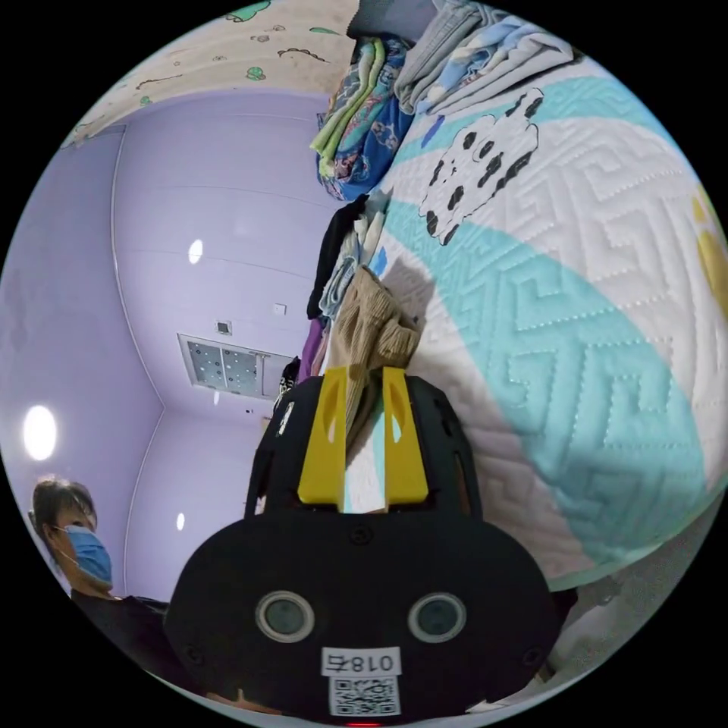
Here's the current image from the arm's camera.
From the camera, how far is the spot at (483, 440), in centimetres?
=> About 8.7 cm
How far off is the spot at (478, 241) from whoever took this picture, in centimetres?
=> About 11.1 cm
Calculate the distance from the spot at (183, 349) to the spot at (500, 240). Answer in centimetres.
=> About 278.1 cm
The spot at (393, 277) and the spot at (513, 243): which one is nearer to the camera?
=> The spot at (513, 243)
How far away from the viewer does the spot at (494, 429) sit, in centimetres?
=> About 8.2 cm
